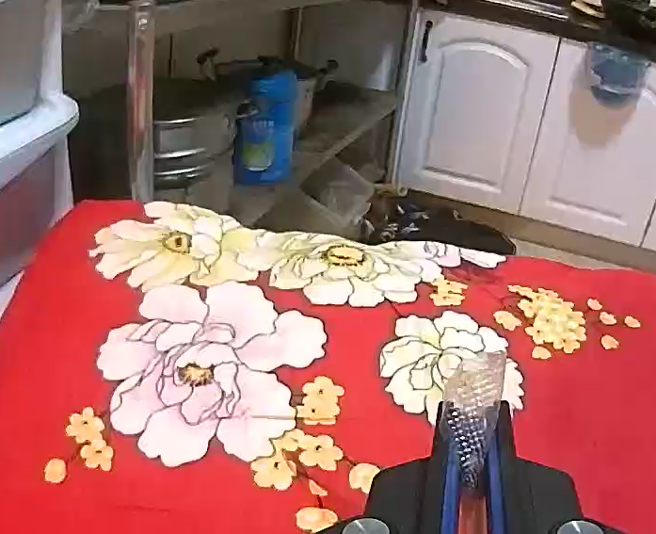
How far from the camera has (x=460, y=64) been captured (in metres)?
1.583

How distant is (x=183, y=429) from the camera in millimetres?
359

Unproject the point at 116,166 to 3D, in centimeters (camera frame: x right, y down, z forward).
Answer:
(-29.0, -13.3, 73.9)

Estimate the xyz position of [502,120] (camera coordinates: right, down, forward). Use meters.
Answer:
(0.498, -0.437, 1.616)

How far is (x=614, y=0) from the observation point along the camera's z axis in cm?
142.9

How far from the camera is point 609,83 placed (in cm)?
139.2

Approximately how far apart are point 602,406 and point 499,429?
0.335m

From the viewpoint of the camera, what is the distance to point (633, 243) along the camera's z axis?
5.384 feet

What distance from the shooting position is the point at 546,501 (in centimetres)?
8.5

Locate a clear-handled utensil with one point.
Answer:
[475, 399]

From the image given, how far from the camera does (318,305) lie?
447 millimetres

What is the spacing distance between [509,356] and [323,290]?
155 mm

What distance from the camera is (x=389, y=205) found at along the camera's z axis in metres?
1.507

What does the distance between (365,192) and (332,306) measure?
103.6cm

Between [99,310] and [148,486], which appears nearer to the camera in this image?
[148,486]

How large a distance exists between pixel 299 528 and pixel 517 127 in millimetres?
1527

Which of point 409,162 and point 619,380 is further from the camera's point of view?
point 409,162

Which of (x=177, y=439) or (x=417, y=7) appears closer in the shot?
(x=177, y=439)
